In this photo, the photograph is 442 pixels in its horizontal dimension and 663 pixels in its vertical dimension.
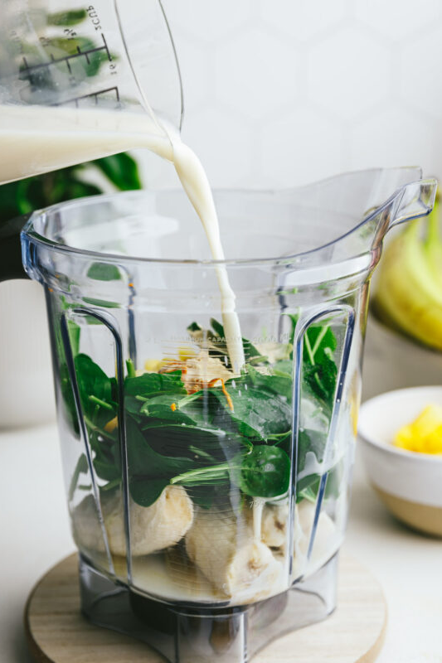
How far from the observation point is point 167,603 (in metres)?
0.52

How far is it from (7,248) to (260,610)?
0.29 meters

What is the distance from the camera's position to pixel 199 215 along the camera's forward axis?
0.54 meters

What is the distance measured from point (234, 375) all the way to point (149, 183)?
69cm

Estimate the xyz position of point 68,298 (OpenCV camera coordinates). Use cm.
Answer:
(-9, -2, 51)

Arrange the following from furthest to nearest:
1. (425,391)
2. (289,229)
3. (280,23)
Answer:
1. (280,23)
2. (425,391)
3. (289,229)

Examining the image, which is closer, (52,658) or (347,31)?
(52,658)

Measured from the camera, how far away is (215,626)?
52cm

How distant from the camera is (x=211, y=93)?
3.53 feet

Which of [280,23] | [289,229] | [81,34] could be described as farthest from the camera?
[280,23]

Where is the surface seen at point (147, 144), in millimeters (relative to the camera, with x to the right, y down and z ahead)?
(-47, -120, 525)

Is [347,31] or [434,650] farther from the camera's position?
[347,31]

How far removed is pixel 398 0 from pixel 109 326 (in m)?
0.78

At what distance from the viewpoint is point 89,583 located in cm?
57

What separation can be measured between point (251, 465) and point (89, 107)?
9.6 inches

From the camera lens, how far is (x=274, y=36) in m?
1.07

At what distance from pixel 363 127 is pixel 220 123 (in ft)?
0.66

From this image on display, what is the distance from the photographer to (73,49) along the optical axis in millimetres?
505

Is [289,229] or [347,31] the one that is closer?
[289,229]

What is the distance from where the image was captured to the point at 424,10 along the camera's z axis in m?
1.08

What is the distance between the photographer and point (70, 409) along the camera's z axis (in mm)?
545

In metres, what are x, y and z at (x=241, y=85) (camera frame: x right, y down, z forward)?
(0.03, -0.33, 1.08)
